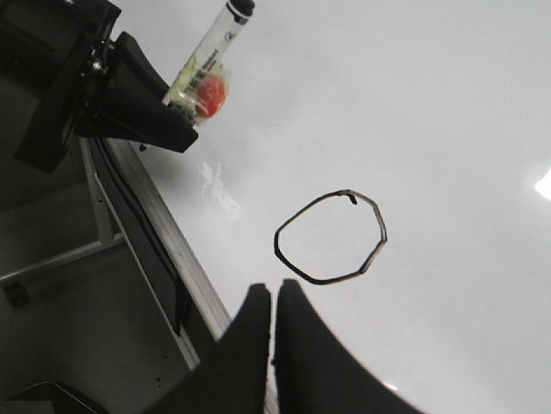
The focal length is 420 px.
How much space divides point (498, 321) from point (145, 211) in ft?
0.988

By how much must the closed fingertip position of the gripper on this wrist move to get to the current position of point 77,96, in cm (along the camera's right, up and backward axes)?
(-10.8, 8.6, -11.1)

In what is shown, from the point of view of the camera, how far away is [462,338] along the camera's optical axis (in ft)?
0.914

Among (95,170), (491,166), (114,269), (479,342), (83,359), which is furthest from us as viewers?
(114,269)

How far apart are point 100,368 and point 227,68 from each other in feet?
3.163

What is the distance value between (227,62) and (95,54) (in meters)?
0.193

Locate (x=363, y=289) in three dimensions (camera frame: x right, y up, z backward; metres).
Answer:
(0.062, -0.067, -0.310)

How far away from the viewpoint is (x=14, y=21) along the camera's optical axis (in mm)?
212

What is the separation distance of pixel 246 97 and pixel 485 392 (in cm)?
29.6

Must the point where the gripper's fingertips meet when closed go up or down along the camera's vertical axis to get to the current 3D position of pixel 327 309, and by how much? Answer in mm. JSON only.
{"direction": "down", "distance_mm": 51}

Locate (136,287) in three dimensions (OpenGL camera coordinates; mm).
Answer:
(-414, -260, -1232)

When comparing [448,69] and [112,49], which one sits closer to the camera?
[112,49]

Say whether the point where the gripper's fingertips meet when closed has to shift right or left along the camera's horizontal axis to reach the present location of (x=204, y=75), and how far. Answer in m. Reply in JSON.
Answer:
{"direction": "left", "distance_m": 0.047}

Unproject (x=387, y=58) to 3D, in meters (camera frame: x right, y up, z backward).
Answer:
(0.090, 0.115, -0.350)

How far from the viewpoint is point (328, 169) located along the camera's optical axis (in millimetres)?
344

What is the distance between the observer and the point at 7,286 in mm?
1124

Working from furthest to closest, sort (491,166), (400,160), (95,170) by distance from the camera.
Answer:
(95,170)
(400,160)
(491,166)

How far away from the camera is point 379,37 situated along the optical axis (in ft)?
1.172

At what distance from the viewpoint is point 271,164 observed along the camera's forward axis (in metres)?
0.364

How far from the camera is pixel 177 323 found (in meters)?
0.673

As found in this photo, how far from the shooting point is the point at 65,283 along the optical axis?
1204 mm

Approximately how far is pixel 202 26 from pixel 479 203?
325mm

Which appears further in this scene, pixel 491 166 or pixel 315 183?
pixel 315 183

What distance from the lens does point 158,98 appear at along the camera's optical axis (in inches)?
10.74

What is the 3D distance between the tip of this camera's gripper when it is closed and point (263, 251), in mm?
229

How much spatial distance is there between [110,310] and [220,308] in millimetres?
966

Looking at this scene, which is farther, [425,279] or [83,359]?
[83,359]
